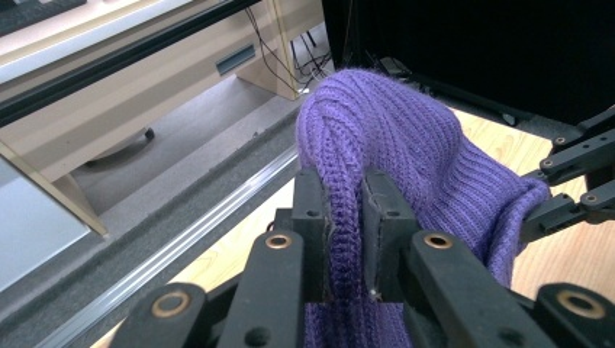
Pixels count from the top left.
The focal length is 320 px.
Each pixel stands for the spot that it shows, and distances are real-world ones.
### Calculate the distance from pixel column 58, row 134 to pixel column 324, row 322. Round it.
I'd say 132 cm.

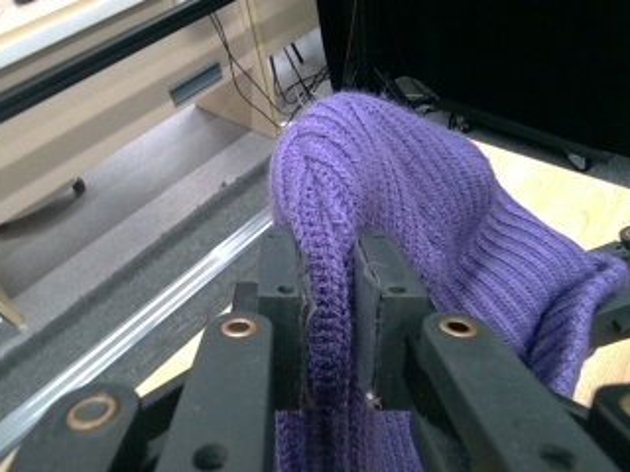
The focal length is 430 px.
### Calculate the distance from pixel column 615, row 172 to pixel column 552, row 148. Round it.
I'd say 19 cm.

